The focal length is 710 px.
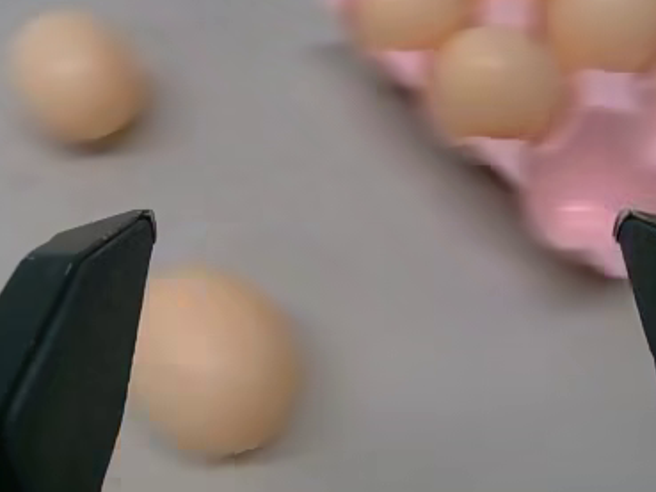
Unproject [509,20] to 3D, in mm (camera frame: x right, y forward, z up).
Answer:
(57, 218, 72)

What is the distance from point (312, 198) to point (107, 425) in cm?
13.5

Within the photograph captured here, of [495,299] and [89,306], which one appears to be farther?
[495,299]

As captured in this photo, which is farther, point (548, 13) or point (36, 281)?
point (548, 13)

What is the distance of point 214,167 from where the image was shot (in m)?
0.215

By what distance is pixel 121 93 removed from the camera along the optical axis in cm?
21.7

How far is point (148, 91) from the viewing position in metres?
0.234

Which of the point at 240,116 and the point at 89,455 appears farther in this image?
the point at 240,116

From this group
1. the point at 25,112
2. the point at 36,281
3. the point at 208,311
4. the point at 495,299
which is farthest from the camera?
the point at 25,112

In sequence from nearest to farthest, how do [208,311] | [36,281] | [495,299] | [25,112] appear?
[36,281] → [208,311] → [495,299] → [25,112]

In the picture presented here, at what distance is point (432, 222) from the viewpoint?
0.207 m

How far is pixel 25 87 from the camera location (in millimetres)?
209

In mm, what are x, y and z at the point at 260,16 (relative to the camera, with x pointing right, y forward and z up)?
(-26, 261, 87)

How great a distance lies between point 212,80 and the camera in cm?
23.9

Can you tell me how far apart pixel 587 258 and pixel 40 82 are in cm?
16.6

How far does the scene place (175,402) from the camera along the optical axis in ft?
0.503

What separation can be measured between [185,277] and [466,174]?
3.94 inches

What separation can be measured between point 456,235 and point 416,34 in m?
0.063

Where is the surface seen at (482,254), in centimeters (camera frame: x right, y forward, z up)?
(4.4, 20.1, -0.2)

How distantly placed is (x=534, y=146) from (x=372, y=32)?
6.2 cm

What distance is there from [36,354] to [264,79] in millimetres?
189

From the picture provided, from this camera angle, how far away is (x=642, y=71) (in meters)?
0.213

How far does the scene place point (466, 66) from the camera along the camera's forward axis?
0.194 meters
